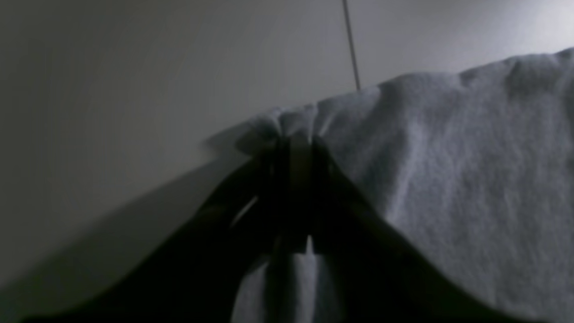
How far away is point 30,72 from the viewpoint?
9.9 cm

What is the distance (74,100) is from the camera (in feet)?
0.33

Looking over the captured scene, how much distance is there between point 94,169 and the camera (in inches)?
3.97

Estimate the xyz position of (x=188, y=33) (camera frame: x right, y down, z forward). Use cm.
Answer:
(-3.8, -4.9, 10.7)

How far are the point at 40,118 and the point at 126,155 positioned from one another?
0.100ft

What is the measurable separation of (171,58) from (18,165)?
0.07 metres

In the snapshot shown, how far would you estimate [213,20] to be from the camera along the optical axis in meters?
0.11

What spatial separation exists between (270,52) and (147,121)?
0.176 feet

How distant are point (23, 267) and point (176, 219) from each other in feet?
0.18

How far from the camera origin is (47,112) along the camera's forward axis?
9.9cm

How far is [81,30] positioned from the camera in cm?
10.3

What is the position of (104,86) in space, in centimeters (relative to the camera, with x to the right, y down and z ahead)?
(-6.7, -2.7, 10.2)

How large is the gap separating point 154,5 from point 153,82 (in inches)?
1.17

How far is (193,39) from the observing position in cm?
10.7

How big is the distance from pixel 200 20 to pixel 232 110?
1.45 inches

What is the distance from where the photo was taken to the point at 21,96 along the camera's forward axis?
9.8 centimetres

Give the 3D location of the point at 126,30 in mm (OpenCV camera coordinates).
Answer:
(-60, -49, 104)

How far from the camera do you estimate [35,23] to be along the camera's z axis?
101mm
